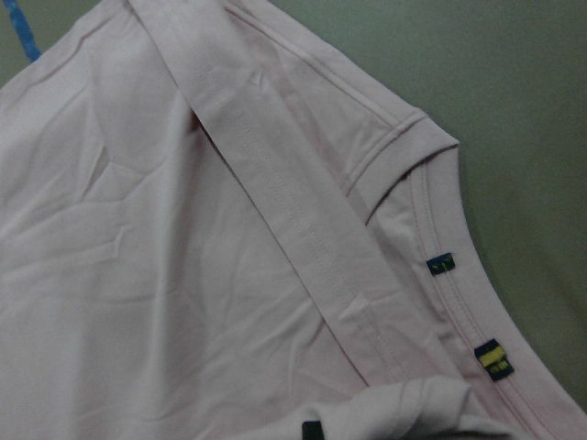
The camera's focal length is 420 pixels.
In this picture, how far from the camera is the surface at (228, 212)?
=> 0.233 metres
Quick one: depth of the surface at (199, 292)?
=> 0.236 metres
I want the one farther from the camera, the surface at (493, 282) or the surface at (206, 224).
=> the surface at (206, 224)
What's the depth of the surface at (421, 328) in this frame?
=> 0.201 metres
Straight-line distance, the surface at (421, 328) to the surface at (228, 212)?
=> 0.116 metres
